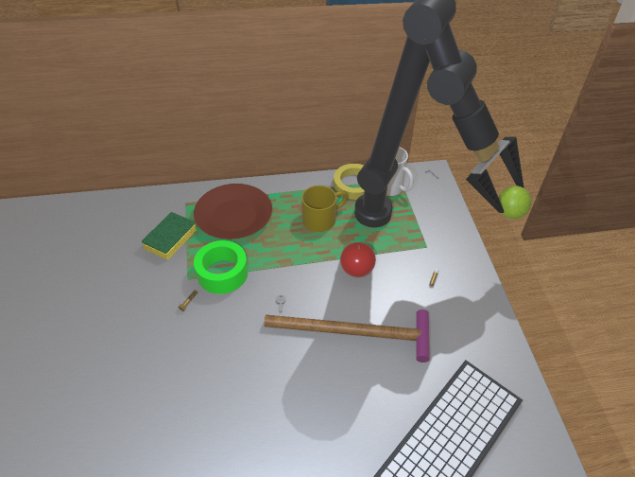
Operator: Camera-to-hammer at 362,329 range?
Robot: Approximately 1134 mm.
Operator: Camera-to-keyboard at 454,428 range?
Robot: Approximately 1004 mm.
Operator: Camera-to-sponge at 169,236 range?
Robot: Approximately 1290 mm.
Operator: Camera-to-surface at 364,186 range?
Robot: Approximately 1269 mm.
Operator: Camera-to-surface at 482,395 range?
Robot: Approximately 1049 mm.
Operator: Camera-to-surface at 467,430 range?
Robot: Approximately 1002 mm.
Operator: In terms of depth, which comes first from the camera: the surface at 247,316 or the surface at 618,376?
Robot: The surface at 247,316.
